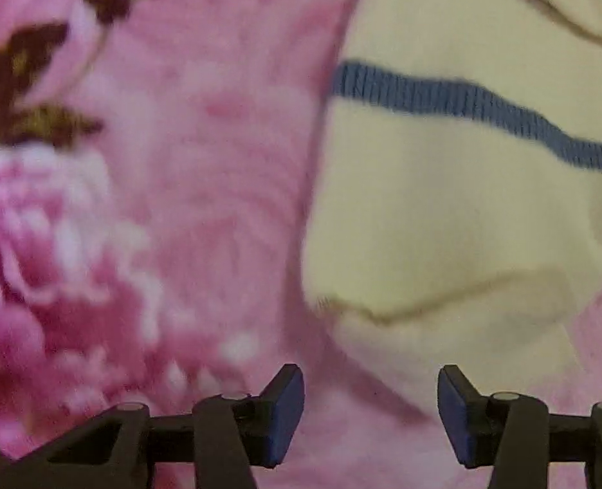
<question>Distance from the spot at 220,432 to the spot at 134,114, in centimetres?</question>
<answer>About 15.1 cm</answer>
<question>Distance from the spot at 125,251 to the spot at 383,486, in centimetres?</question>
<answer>About 17.7 cm</answer>
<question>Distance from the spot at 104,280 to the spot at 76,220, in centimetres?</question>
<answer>About 2.7 cm</answer>
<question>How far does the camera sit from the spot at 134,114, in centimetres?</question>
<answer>About 19.5 cm</answer>
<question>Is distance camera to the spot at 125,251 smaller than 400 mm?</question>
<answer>Yes</answer>
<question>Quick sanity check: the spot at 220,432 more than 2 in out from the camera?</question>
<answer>Yes</answer>
